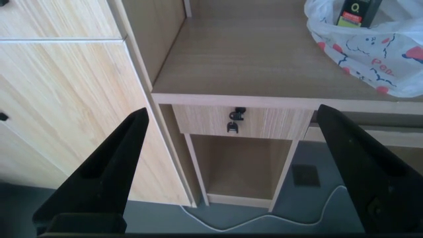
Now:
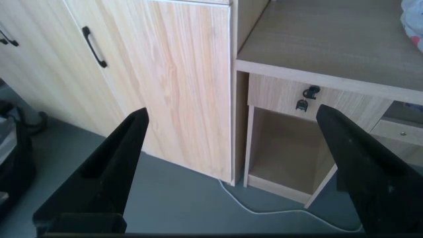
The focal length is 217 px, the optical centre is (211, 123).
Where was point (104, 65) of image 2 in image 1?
[4, 117]
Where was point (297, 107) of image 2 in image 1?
[229, 129]
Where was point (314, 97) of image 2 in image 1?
[242, 118]
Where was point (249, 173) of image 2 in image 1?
[207, 192]
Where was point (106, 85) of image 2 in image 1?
[17, 137]
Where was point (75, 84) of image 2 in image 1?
out of view
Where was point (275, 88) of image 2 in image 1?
[202, 114]
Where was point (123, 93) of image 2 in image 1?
[41, 142]
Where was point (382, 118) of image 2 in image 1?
[310, 125]
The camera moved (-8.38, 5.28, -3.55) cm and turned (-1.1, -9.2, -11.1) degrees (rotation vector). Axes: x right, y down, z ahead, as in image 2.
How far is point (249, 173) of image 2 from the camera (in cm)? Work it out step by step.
In image 1: (207, 192)
Lens distortion: small
Without the rotation = (207, 192) rotated by (1.1, 9.2, 11.1) degrees = (229, 189)
Shift in x = 229 − 249 = -20 px
Pixels from centre = 229 − 211 = 18 px
Depth = (focal length × move right − pixels from centre × move ahead) / shift = (217 × (-8.38) − 18 × (-3.55)) / (-20) = (-1818.46 − (-63.9)) / (-20) = -1754.56 / (-20) = 87.7 cm
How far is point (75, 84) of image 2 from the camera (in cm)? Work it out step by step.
In image 1: out of view, so can't triangulate
Depth by eye ≈ 75.8 cm
